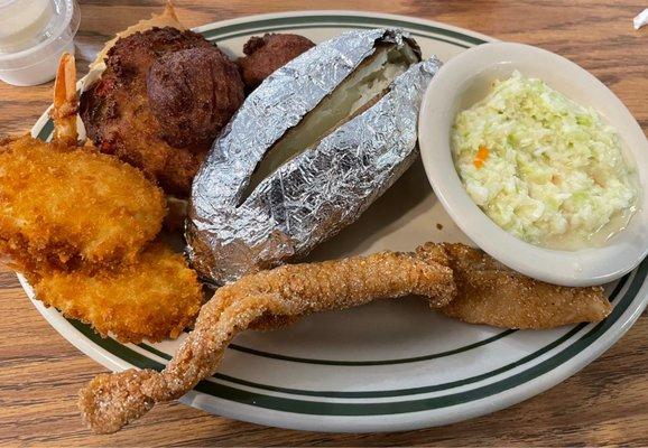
In three-dimensional space, how far apart are the breaded fried shrimp seen at 129,296 and the fried catfish fillet seen at 330,292?
(a) 8.2 cm
(b) 29.8 cm
(c) 15.6 cm
(d) 4.3 cm
Answer:
(a) 8.2 cm
If I drew a straight line from the shredded cabbage seen at 542,161 to the aluminum foil wrapping seen at 309,173, how long would it be?
(a) 21.0 cm
(b) 9.8 cm
(c) 96.2 cm
(d) 44.9 cm
Answer:
(b) 9.8 cm
Along the viewing direction, how far away is the breaded fried shrimp seen at 129,296?
(a) 17.6 cm
(b) 37.7 cm
Answer:
(b) 37.7 cm
Does the gap between the lens and the fried catfish fillet seen at 330,292 exceed 20 cm?
(a) Yes
(b) No
Answer:
(a) Yes
distance camera the orange crab claw seen at 65,101
(a) 41.2 cm
(b) 60.3 cm
Answer:
(a) 41.2 cm
depth of the aluminum foil wrapping seen at 309,173
(a) 78.1 cm
(b) 37.7 cm
Answer:
(b) 37.7 cm
Estimate the distance between the camera and the shredded cabbage seen at 542,161.
(a) 39.1 cm
(b) 22.8 cm
Answer:
(a) 39.1 cm
